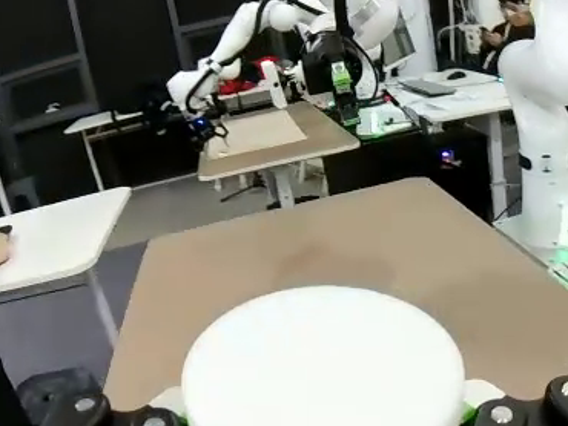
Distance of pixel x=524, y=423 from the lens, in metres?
0.098 m
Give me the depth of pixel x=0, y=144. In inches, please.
186.4 in
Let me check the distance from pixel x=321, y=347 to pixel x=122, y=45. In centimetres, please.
501.1 cm
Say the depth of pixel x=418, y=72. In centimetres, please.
338.5 cm
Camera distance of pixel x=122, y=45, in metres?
4.656 m
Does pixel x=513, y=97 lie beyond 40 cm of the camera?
Yes
